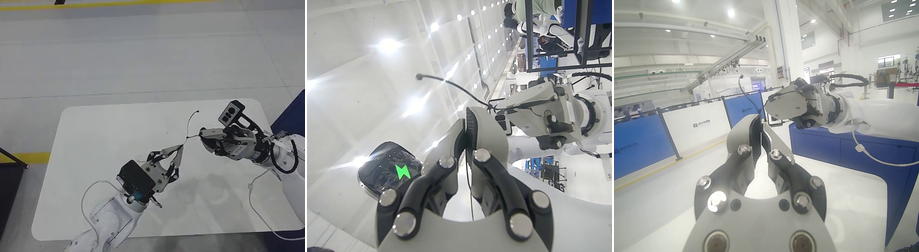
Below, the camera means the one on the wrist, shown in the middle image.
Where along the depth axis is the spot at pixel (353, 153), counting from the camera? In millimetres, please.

approx. 3287 mm

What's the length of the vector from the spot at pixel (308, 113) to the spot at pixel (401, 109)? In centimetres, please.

approx. 181.1 cm

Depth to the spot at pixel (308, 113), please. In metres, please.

approx. 2.709 m

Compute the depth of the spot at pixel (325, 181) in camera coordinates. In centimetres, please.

approx. 297.0 cm

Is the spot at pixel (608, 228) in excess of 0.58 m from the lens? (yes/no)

no

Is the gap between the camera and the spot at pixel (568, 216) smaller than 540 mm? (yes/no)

yes

